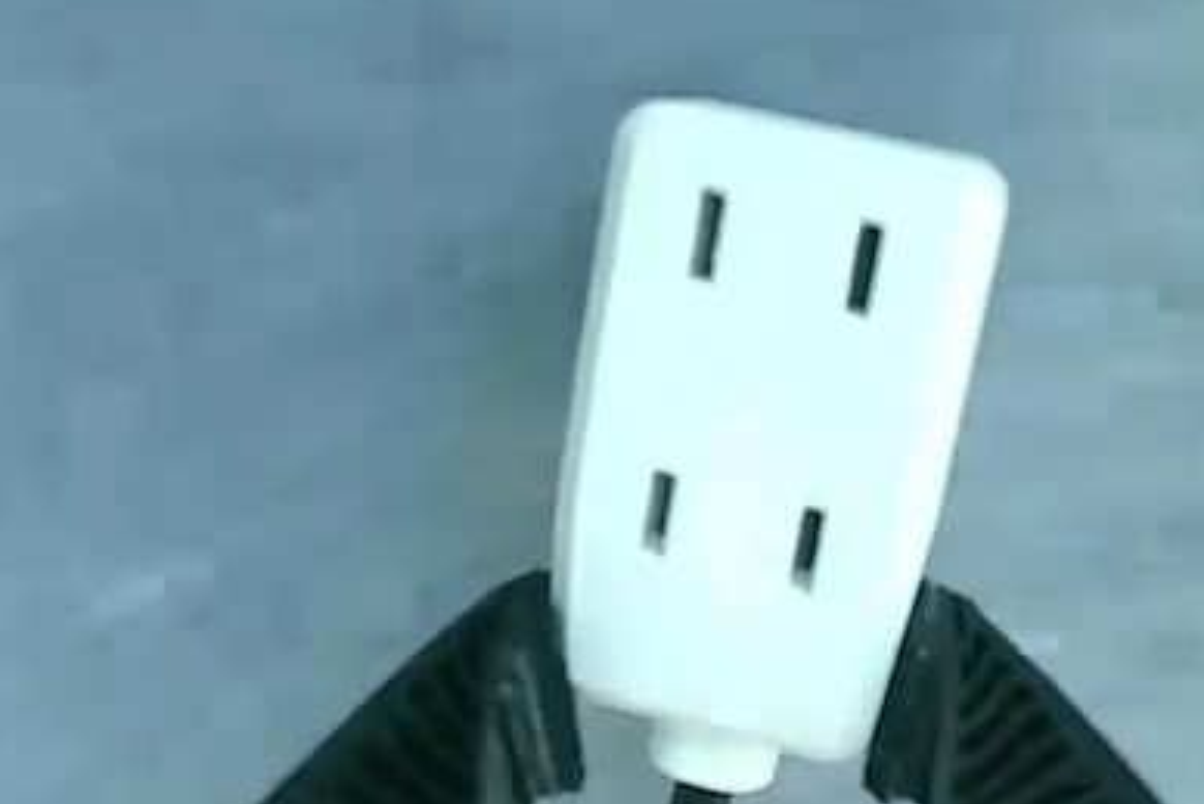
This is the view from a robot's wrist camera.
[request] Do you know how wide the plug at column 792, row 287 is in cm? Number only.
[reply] 3.1
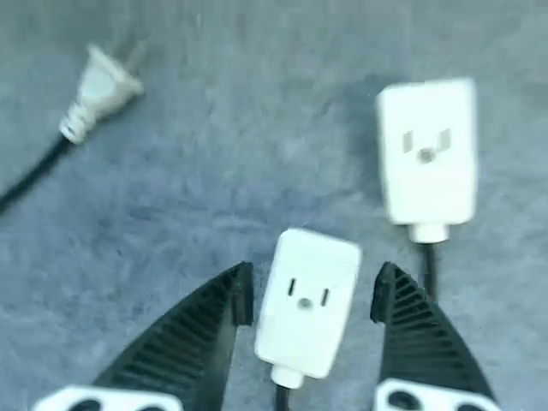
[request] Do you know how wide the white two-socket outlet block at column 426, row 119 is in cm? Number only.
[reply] 3.7
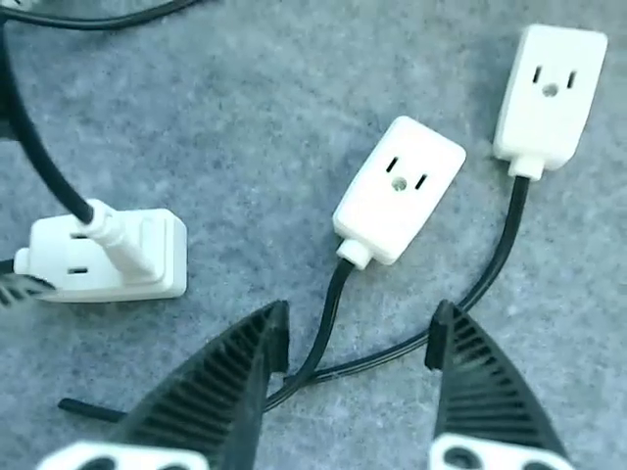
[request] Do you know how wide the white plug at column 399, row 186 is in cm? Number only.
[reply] 3.0
